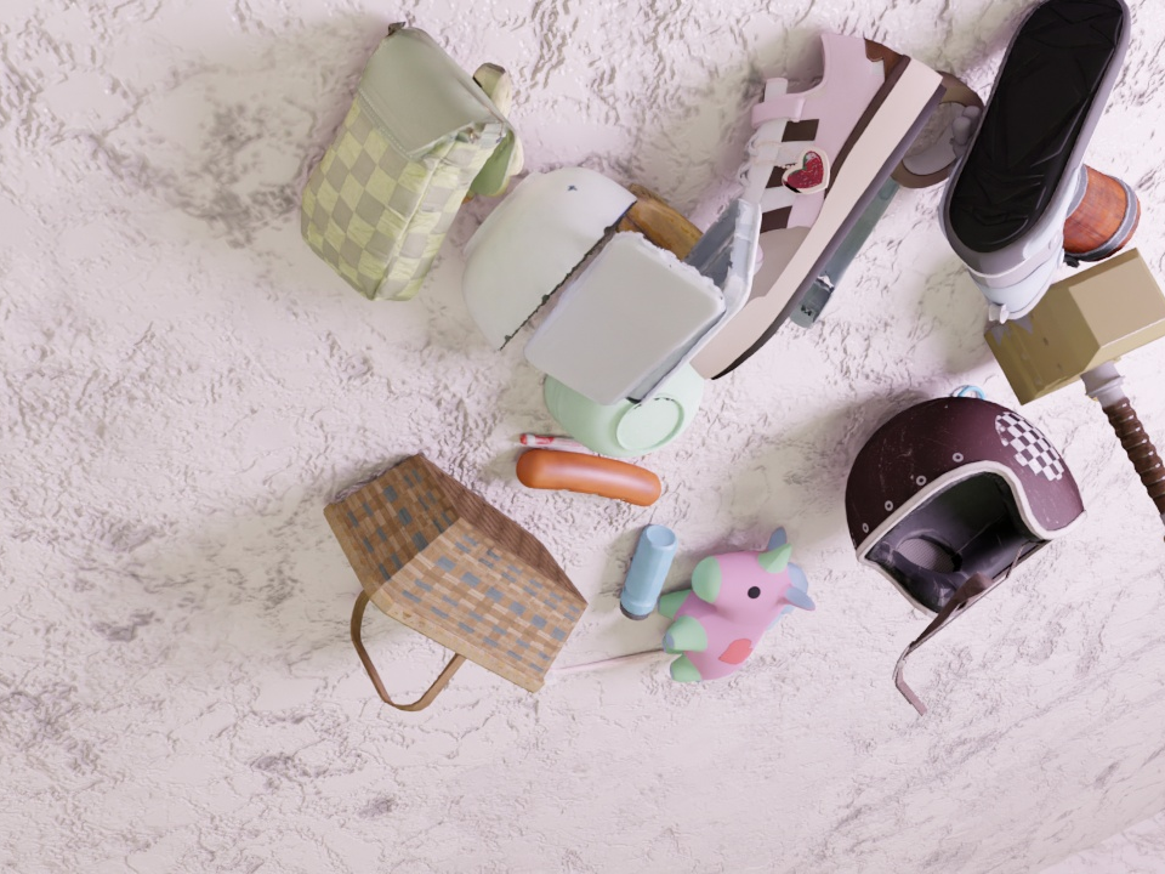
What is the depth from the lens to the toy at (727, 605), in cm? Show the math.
Edge pixels: (662, 644), (806, 578)
Actual span across the view ≈ 18.2 cm
Span in the image = √((806 - 662)² + (644 - 578)²) = 158 px
Focal length ≈ 1110 px
Distance = focal length · actual span / span in the image = 1110 · 18.2 / 158 = 127.9 cm
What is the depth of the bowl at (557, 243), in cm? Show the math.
Edge pixels: (609, 177), (474, 322)
Actual span across the view ≈ 14.6 cm
Span in the image = √((609 - 474)² + (322 - 177)²) = 198 px
Distance = focal length · actual span / span in the image = 1110 · 14.6 / 198 = 81.8 cm
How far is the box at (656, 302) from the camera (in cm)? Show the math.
Edge pixels: (746, 200), (571, 390)
Actual span across the view ≈ 19.6 cm
Span in the image = √((746 - 571)² + (390 - 200)²) = 258 px
Distance = focal length · actual span / span in the image = 1110 · 19.6 / 258 = 84.3 cm
